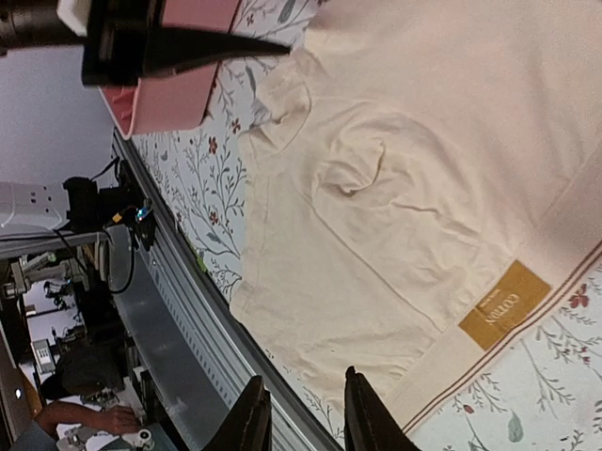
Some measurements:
Query: Need the farther of the surface at column 415, row 146 and the surface at column 184, row 250 from the camera.
Result: The surface at column 184, row 250
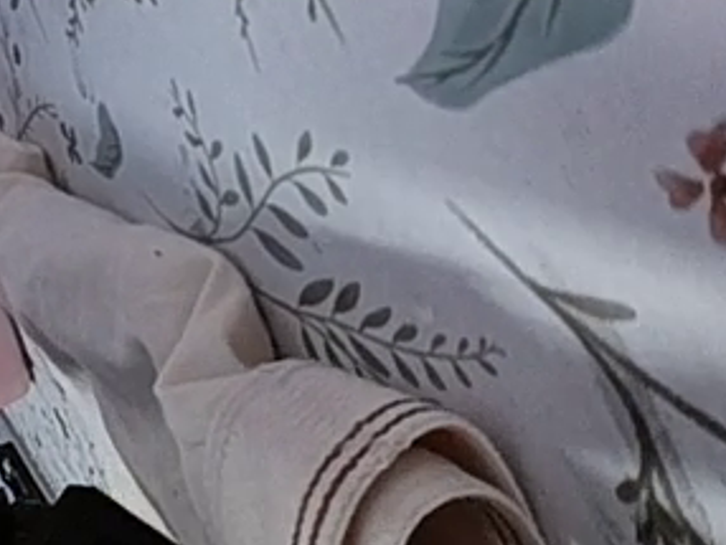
Query: Need the farther of the surface at column 356, row 150 and the surface at column 201, row 287 from the camera.
Result: The surface at column 201, row 287
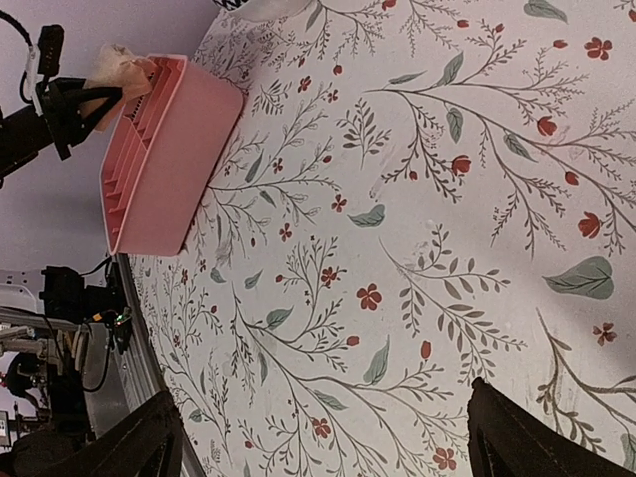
Query: Need the farther of the surface at column 283, row 335 and the surface at column 281, row 98 from the camera.
Result: The surface at column 281, row 98
